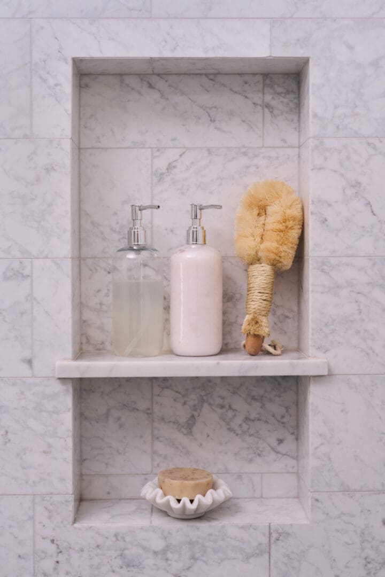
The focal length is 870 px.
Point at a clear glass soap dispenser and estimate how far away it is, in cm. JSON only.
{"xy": [138, 294], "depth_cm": 115.4}
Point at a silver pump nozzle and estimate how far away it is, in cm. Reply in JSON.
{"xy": [137, 225], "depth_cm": 116.2}
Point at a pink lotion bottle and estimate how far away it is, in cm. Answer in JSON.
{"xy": [196, 293], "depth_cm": 114.1}
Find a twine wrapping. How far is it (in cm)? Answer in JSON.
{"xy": [259, 299], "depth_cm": 115.4}
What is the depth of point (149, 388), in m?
1.222
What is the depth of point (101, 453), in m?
1.218
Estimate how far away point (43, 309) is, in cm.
114.4
